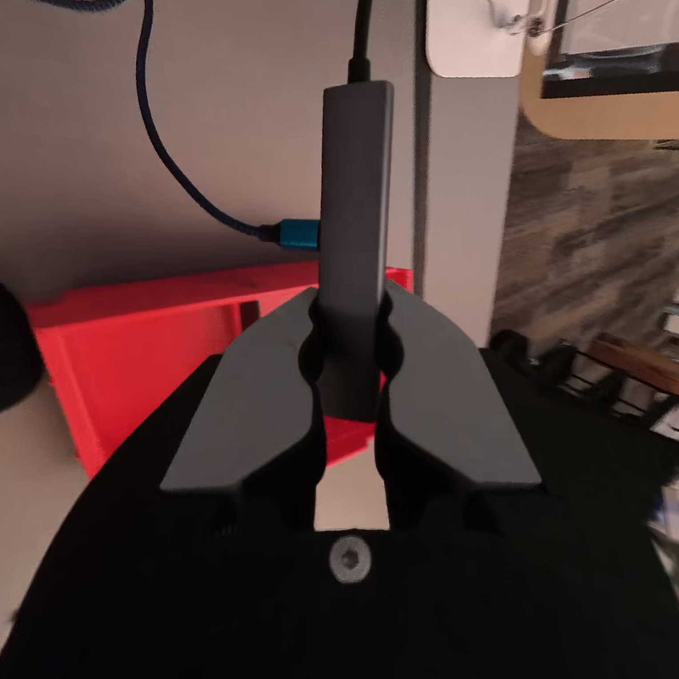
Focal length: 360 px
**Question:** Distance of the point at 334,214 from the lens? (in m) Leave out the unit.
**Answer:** 0.103

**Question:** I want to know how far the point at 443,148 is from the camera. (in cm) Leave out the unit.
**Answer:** 41.2

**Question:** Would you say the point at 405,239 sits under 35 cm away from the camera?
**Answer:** No

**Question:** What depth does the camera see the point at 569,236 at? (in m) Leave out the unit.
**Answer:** 1.901

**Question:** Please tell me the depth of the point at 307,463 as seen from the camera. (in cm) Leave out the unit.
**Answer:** 7.5

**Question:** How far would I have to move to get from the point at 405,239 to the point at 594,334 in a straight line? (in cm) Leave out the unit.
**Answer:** 286.6

